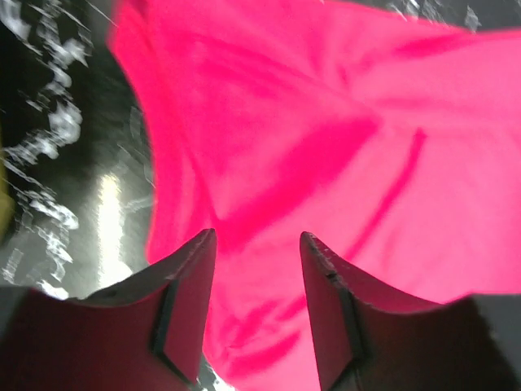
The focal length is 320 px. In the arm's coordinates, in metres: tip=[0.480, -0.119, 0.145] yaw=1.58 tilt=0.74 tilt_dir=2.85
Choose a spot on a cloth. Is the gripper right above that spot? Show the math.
Cloth: at (355, 125)
Where the gripper would land: (219, 196)
Error right in the image ≈ 0.122 m
Error up in the image ≈ 0.062 m
Image right, in the arm's axes = (cos(yaw), sin(yaw)) = (cos(1.58), sin(1.58)) = (-0.009, 1.000)
Image up, in the arm's axes = (-sin(yaw), cos(yaw)) = (-1.000, -0.009)
Move = error right * image right + error up * image up = 0.122 * (-0.009, 1.000) + 0.062 * (-1.000, -0.009) = (-0.063, 0.121) m
New position = tip + move = (0.480, -0.119) + (-0.063, 0.121) = (0.417, 0.002) m
Length of the move = sqrt((-0.063)^2 + 0.121^2) = 0.136 m
Lined up (within 0.02 m)? 0.136 >= 0.02, so no
